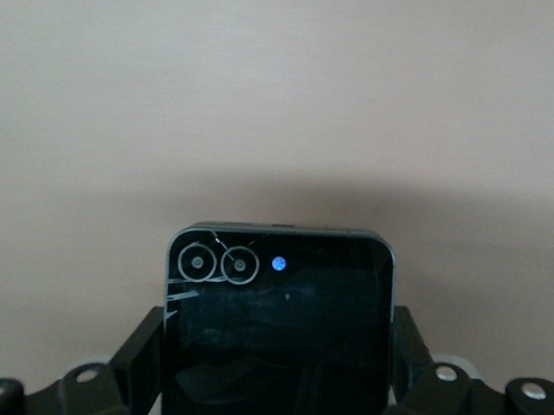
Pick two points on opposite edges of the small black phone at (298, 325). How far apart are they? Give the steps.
Actual size ≈ 7.3 cm
Edges: (164, 321), (391, 329)
Size in the image = √((391 − 164)² + (329 − 321)²) = 227 px
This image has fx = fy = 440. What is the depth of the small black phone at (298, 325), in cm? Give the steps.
Depth = focal length × actual size / size in the image = 440 × 7.3 / 227 = 14.1 cm
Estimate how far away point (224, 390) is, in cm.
13.8
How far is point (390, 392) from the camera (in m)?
0.140
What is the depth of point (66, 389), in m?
0.104
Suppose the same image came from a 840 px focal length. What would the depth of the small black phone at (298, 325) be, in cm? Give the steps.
Depth = focal length × actual size / size in the image = 840 × 7.3 / 227 = 27.0 cm
